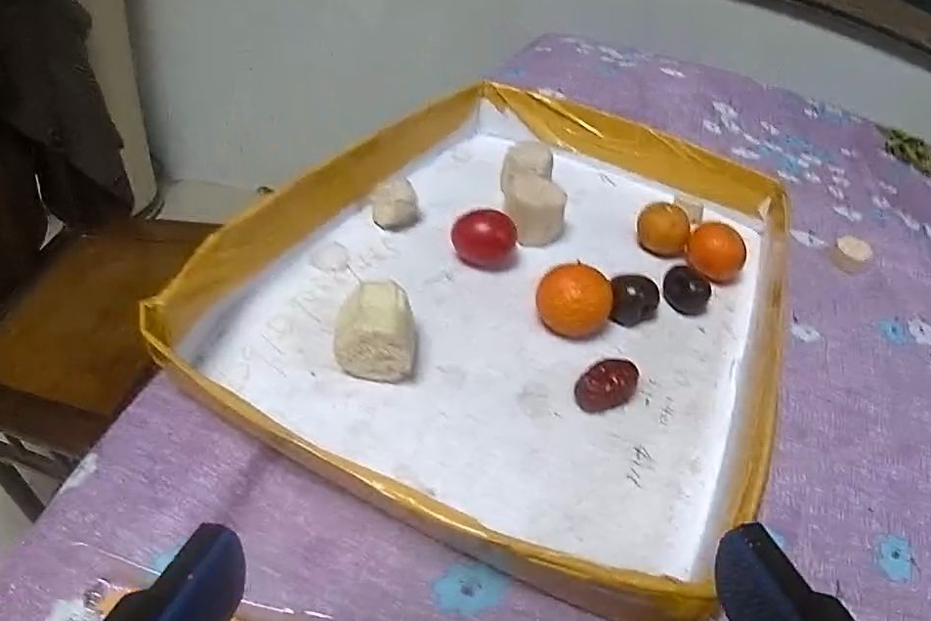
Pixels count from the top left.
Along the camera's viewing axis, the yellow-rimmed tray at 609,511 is 20.8 cm out.
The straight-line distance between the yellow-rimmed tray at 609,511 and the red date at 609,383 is 5.4 cm.
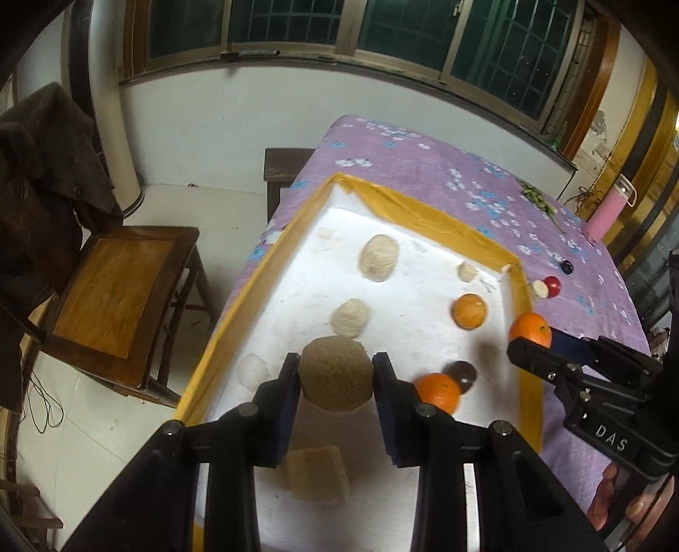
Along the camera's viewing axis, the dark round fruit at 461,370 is 17.0 cm out.
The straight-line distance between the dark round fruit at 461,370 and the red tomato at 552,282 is 22.9 cm.
